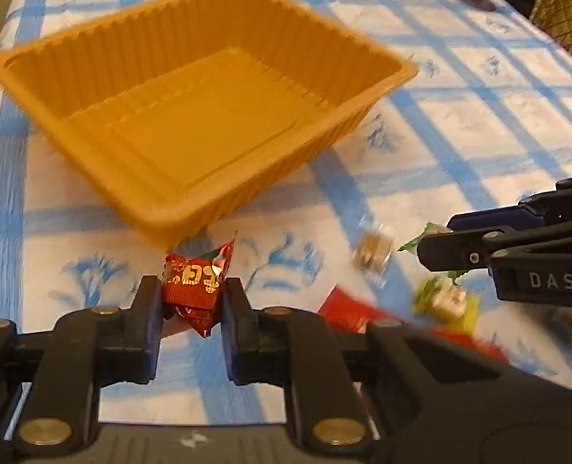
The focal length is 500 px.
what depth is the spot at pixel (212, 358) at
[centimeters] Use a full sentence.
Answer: The distance between the lens and the spot at pixel (212, 358) is 26.5 centimeters.
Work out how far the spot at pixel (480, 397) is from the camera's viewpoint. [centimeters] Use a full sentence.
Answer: From the lens, the spot at pixel (480, 397) is about 7.2 centimeters away.
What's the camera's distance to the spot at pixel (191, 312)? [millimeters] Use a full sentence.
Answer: Along the camera's viewing axis, the spot at pixel (191, 312) is 139 millimeters out.
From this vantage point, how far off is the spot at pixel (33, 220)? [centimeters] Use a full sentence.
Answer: Seen from the camera, the spot at pixel (33, 220) lies at a depth of 29.9 centimeters.
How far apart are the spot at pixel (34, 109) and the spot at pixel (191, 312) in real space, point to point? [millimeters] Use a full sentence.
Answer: The spot at pixel (191, 312) lies at a distance from the spot at pixel (34, 109) of about 209 millimeters.
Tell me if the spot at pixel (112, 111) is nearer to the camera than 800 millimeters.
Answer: Yes.
